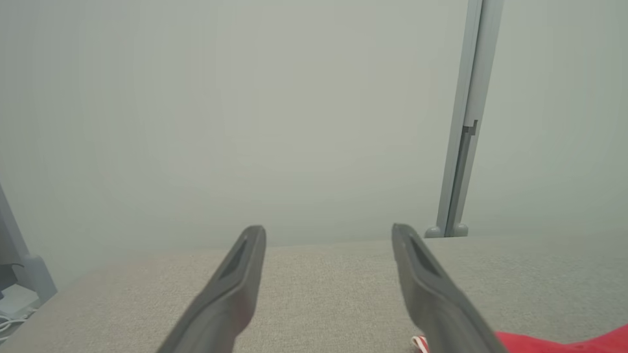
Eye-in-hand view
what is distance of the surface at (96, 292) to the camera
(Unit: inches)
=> approximately 15.6 in
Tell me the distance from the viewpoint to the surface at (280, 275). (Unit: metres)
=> approximately 0.403 m
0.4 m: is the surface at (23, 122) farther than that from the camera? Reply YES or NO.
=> YES
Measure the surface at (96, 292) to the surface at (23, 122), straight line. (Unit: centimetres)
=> approximately 44.7 cm
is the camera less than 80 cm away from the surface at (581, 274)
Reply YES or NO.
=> YES
